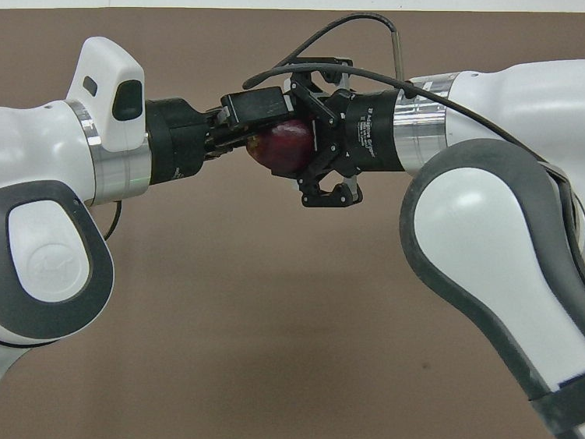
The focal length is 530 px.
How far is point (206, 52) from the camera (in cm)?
92.4
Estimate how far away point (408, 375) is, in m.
0.849
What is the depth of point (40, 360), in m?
0.830
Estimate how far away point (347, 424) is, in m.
0.841
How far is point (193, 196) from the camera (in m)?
0.884
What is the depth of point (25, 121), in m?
0.396
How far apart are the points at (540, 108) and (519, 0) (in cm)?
66.7
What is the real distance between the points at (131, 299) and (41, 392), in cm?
19.1
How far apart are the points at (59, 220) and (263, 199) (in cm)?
51.9
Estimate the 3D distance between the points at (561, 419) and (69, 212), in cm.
34.3
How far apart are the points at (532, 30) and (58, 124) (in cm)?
80.7
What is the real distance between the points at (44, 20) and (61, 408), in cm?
65.1
